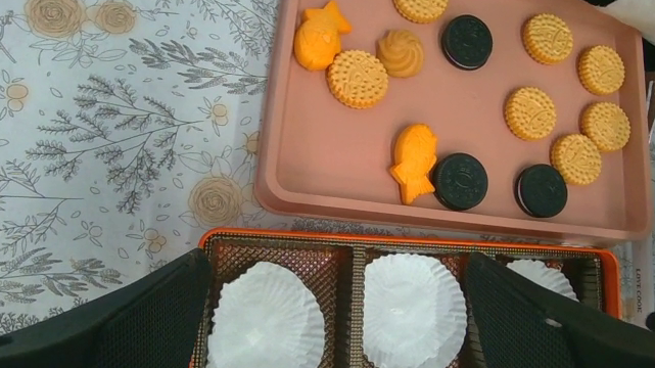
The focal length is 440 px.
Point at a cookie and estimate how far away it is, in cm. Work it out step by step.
Pixel: (357, 76)
Endpoints: (333, 62), (384, 96)
Size in pixels = sqrt((384 - 333)^2 + (96 - 62)^2) = 61 px
Real size ≈ 4.8 cm
Depth = focal length * real size / size in pixels = 440 * 4.8 / 61 = 34.6 cm
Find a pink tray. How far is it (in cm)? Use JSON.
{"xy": [323, 178], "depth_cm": 33.8}
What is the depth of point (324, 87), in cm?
34.8
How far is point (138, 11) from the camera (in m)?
0.337
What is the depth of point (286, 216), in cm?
34.1
